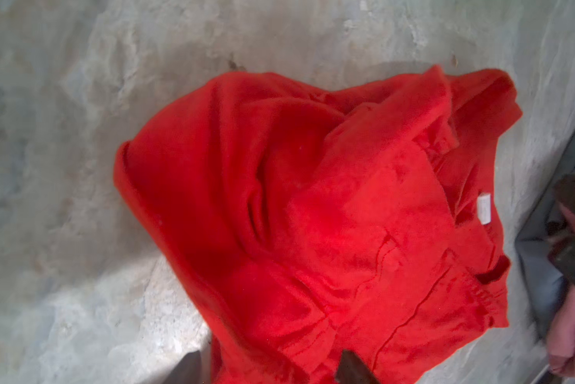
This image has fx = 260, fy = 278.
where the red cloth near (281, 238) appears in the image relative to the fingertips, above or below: above
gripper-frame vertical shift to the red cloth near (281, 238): up: 21 mm
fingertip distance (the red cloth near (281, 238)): 50 mm
